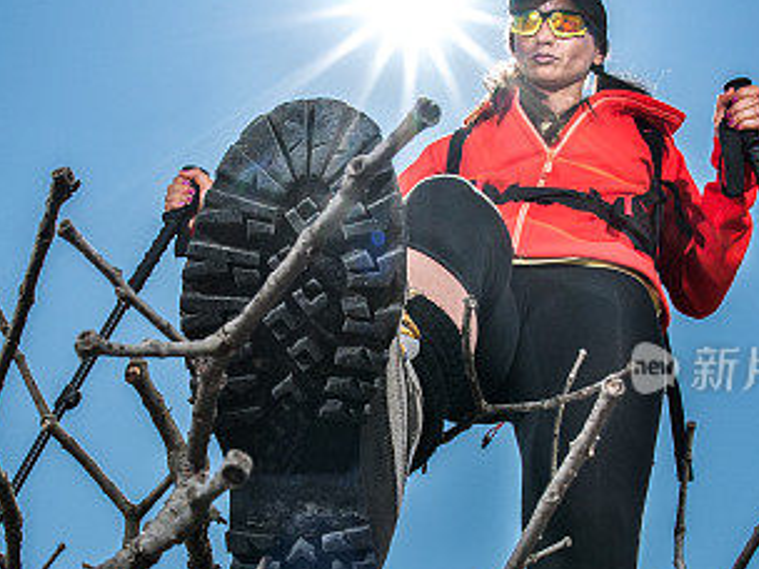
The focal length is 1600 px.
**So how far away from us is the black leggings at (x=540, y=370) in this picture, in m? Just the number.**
2.117

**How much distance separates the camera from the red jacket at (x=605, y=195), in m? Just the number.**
2.227

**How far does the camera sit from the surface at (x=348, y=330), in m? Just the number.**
1.509

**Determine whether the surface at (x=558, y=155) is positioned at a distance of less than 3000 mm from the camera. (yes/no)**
yes

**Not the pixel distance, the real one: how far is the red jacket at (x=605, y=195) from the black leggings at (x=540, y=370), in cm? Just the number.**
28.6

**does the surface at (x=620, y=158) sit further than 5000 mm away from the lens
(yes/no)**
no

